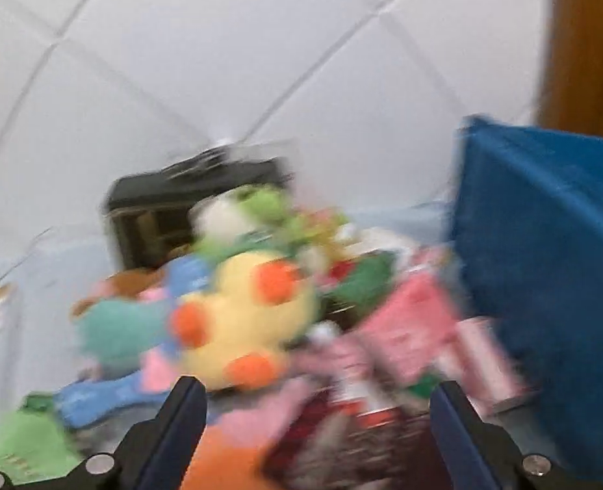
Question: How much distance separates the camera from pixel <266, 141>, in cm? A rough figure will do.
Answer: 76 centimeters

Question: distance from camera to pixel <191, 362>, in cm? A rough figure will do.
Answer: 37 centimeters

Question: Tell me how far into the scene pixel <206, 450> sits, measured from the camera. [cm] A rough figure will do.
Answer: 31 centimeters

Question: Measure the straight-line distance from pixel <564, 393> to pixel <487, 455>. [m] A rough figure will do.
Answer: 0.33 meters

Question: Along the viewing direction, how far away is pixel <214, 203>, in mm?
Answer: 503 millimeters

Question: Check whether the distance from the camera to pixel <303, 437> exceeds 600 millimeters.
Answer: no

